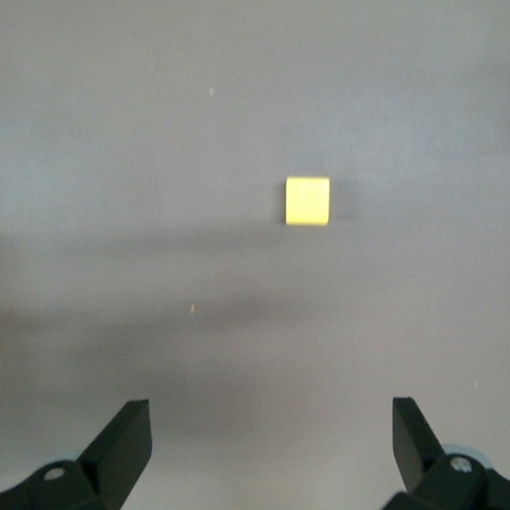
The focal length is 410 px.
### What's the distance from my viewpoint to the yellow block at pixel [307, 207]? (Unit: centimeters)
47.4 cm

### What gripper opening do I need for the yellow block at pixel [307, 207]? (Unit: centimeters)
4.9 cm

